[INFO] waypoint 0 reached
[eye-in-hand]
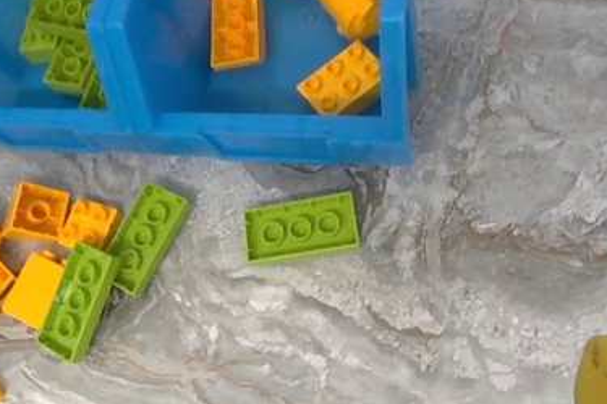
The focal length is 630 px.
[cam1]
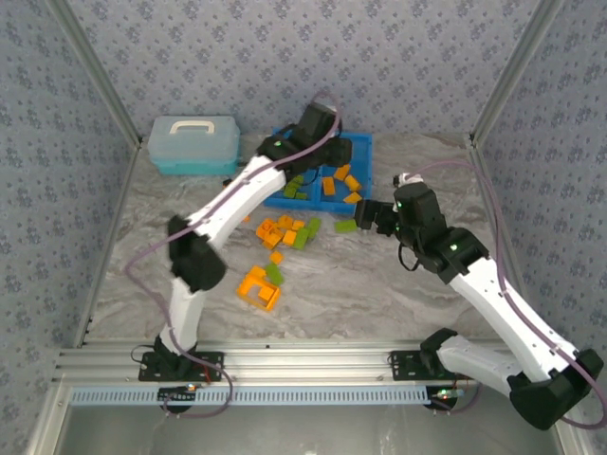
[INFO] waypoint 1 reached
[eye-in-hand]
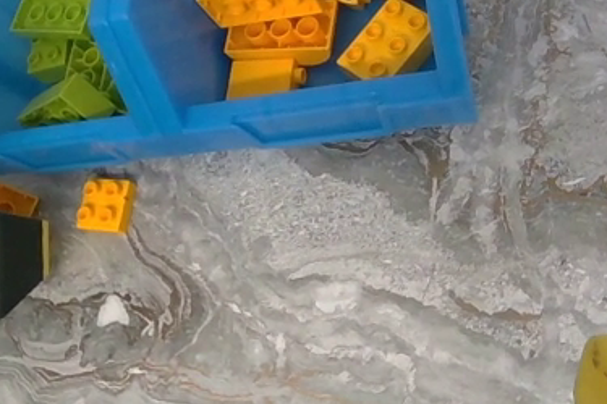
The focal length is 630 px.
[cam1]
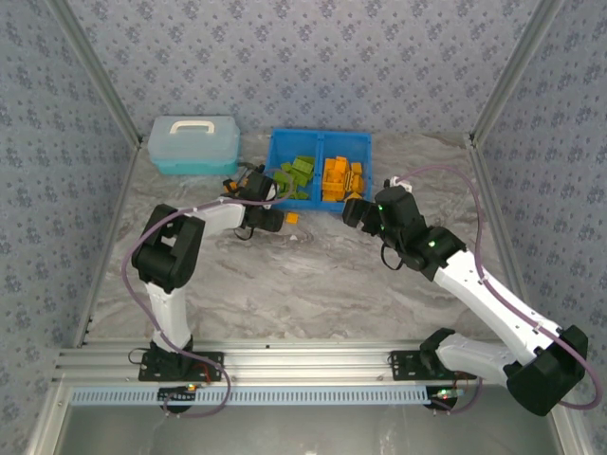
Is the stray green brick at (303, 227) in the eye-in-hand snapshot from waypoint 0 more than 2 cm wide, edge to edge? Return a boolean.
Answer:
True
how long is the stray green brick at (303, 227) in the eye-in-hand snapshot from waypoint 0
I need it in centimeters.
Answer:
Roughly 6.4 cm
